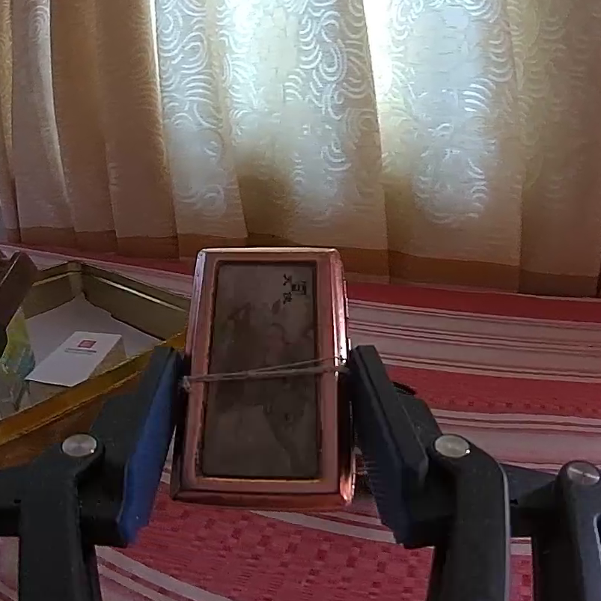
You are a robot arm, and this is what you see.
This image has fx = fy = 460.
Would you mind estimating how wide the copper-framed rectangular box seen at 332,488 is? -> 3.8cm.
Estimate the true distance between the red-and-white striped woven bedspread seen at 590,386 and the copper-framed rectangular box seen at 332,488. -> 30.5cm.
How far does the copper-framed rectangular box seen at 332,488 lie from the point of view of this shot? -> 9.1cm.
